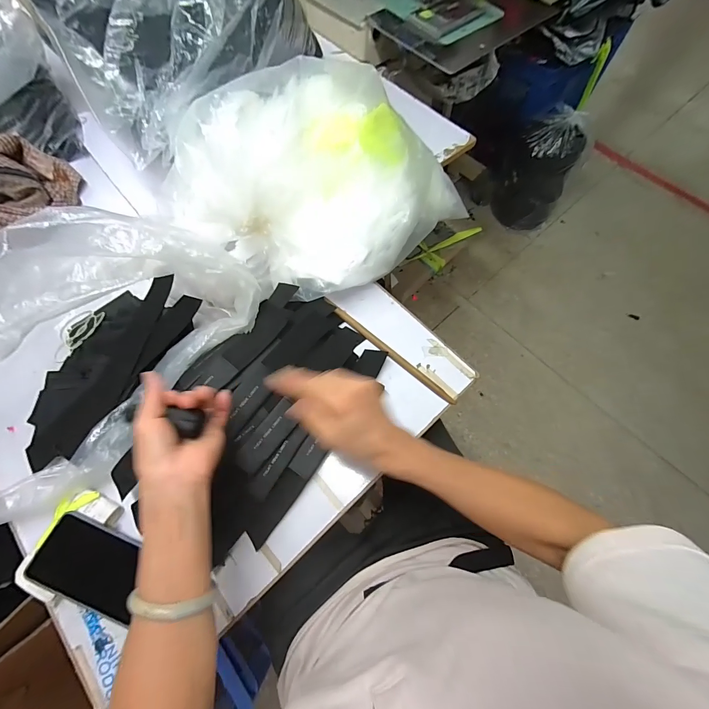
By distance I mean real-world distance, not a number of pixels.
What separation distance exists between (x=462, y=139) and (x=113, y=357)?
0.76 m

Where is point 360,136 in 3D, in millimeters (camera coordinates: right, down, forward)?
(8, -306, 480)

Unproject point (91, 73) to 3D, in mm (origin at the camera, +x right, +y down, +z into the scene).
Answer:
(-408, -435, 529)

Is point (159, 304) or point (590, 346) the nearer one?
point (159, 304)

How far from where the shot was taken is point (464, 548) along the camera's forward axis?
17.62 inches

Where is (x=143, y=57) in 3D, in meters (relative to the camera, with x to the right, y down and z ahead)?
(-0.319, -0.450, 0.517)

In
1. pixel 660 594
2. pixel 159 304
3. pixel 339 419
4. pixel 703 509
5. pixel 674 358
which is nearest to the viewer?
pixel 660 594

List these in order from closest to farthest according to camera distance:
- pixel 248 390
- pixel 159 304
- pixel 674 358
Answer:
pixel 248 390
pixel 159 304
pixel 674 358

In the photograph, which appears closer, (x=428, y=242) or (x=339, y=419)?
(x=339, y=419)

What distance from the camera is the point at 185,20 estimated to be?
1.680ft

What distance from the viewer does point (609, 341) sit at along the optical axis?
4.551 feet

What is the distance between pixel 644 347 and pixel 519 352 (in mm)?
508

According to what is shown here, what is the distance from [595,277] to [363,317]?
1.35 meters

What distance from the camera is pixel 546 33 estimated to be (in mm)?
1116

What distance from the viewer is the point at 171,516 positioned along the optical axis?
0.967 ft

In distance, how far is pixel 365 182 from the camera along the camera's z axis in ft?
1.60

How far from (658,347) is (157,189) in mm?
1677

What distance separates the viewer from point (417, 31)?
719 millimetres

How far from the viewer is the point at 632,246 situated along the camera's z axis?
1.41 m

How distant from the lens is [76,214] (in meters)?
0.43

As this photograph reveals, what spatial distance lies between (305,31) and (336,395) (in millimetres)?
785

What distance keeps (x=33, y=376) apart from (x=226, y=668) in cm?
58.8
